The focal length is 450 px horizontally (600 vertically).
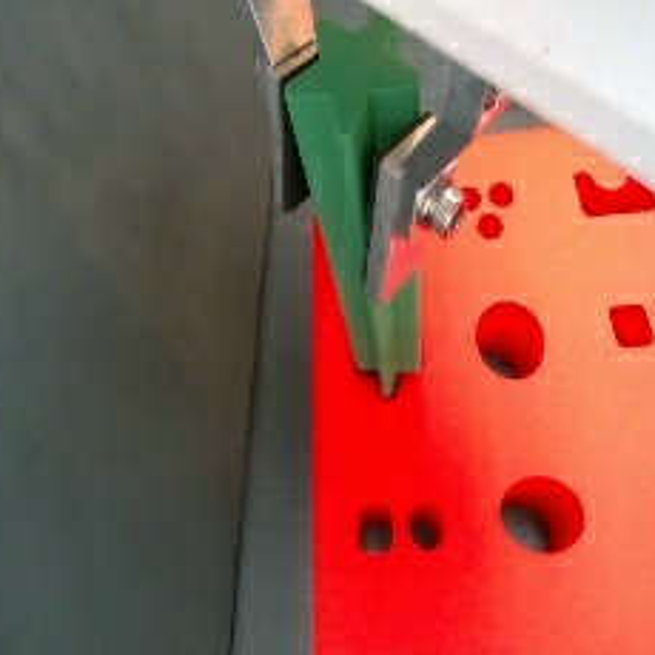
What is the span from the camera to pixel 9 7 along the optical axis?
25.0cm

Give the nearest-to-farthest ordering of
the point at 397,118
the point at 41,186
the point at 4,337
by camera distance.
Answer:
1. the point at 397,118
2. the point at 4,337
3. the point at 41,186

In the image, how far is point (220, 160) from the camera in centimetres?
33.3

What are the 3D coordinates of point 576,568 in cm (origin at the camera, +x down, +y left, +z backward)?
(8.2, -11.4, -20.7)

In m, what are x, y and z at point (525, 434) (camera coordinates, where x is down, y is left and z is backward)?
(0.041, -0.100, -0.230)

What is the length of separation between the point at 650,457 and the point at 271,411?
0.692 feet

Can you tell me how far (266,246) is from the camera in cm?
35.0

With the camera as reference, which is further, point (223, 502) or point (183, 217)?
point (183, 217)

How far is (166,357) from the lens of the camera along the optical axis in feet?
0.878

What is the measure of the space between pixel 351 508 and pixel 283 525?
0.067m

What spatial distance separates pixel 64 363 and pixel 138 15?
0.200 m

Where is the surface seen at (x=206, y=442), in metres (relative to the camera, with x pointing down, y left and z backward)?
(0.053, 0.075, -0.274)

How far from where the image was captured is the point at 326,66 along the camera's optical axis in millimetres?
127

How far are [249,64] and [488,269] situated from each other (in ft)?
0.808

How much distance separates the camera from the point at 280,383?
12.17 inches

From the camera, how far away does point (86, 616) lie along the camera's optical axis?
20.8 cm

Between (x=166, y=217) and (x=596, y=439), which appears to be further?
(x=166, y=217)

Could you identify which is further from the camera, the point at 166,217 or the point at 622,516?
the point at 166,217

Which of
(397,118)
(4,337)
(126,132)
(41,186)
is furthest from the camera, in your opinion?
(126,132)

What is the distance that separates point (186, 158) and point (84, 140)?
2.70 inches

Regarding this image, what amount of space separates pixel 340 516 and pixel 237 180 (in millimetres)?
208

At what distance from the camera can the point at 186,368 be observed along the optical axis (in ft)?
0.903

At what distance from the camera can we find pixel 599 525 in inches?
8.33
